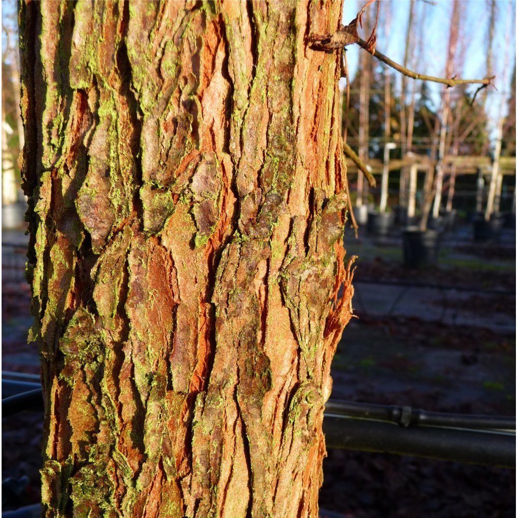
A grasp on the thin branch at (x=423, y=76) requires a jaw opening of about 0.2 inches.
